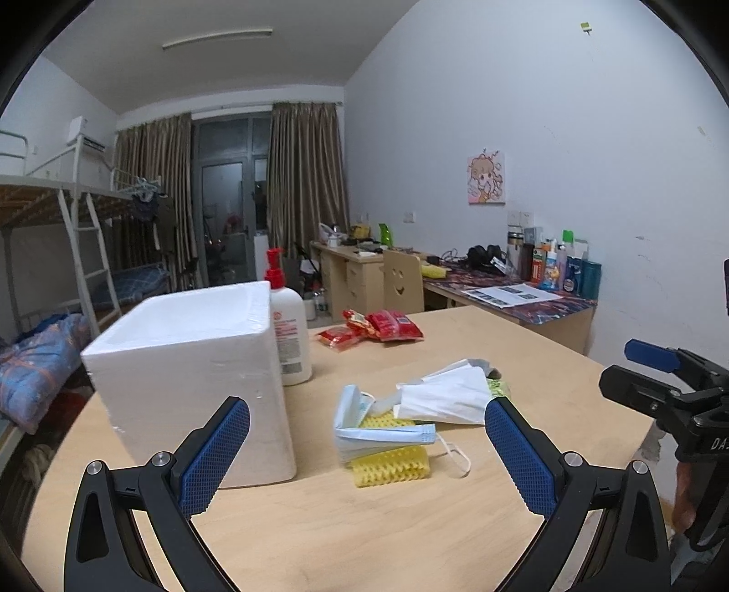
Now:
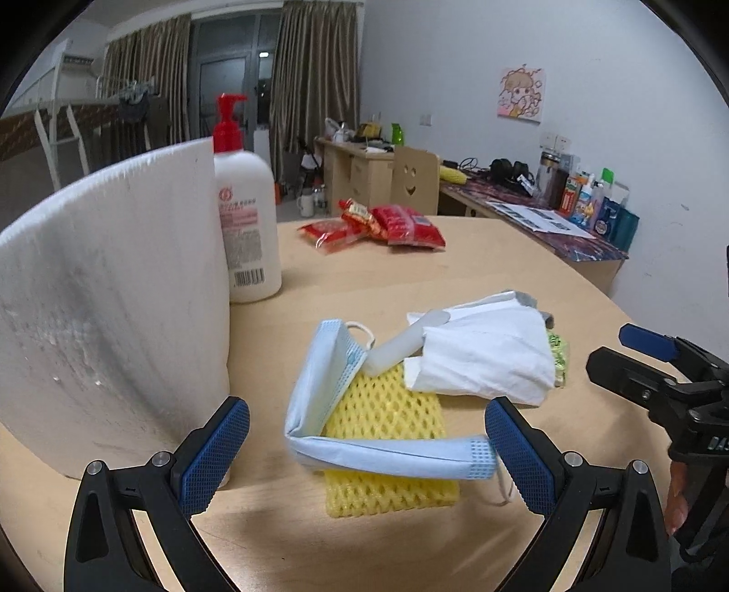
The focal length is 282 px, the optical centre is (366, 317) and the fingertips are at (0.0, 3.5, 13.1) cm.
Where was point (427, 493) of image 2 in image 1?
[409, 464]
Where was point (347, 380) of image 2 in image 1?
[361, 415]
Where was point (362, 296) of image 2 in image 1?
[366, 376]
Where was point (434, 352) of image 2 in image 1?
[408, 396]
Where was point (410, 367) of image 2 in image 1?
[396, 409]
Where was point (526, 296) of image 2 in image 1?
[481, 360]
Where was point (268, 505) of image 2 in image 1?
[321, 485]
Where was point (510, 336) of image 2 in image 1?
[457, 384]
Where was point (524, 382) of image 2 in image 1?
[467, 408]
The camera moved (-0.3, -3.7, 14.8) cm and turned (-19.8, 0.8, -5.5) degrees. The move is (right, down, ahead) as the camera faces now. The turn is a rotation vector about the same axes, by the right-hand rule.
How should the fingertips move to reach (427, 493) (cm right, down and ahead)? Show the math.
In image 1: (409, 464)
Lens distortion: large, but it mostly cancels out here
Without the rotation = (409, 464) rotated by (19.8, -0.8, 5.5) degrees = (392, 358)
Disparity in y = 358 - 493 = -135 px
Pixels from centre = 358 - 317 = 41 px
Depth = (focal length * move down - pixels from centre * move ahead) / disparity = (282 * (-3.7) - 41 * 14.8) / (-135) = (-1043.4 - 606.8) / (-135) = -1650.2 / (-135) = 12.2 cm
Right of the camera ~ 3.1 cm
Down from the camera ~ 9.1 cm
Offset = (right, down, depth) - fingertips = (3.1, 9.1, 12.2) - (0.0, 3.5, 13.1) = (3.1, 5.6, -0.9) cm
Is that point where the fingertips would close? no
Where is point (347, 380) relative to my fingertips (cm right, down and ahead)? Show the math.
In image 1: (361, 415)
Lens distortion: too large to triangulate
Depth ~ 17.1 cm
Right of the camera = (x - centre x) * depth / focal length = (347 - 366) * 17.1 / 282 = -1.2 cm
Down from the camera = (y - centre y) * depth / focal length = (380 - 317) * 17.1 / 282 = 3.8 cm
Offset = (right, down, depth) - fingertips = (-1.2, 3.8, 17.1) - (0.0, 3.5, 13.1) = (-1.2, 0.3, 4.0) cm
Is that point where the fingertips would close? no
